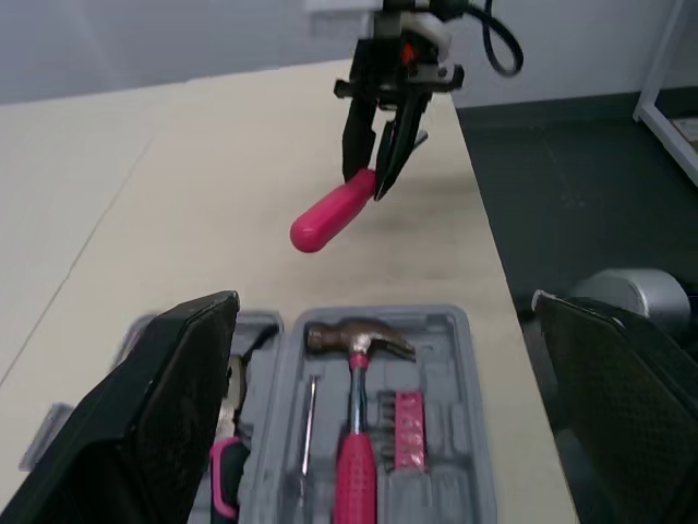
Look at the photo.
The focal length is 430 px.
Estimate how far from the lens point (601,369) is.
7.6 cm
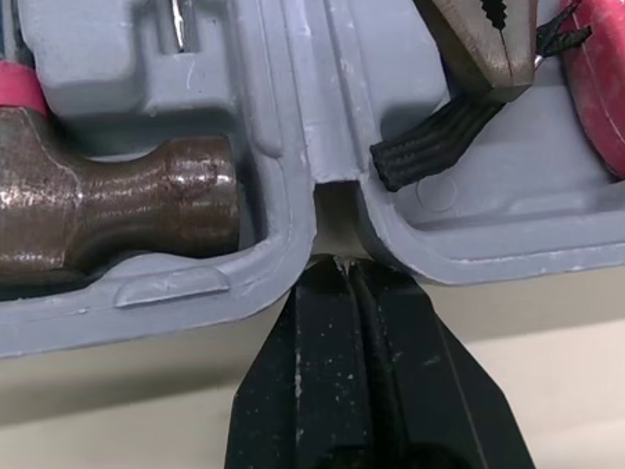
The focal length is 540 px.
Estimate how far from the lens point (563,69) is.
11.3 cm
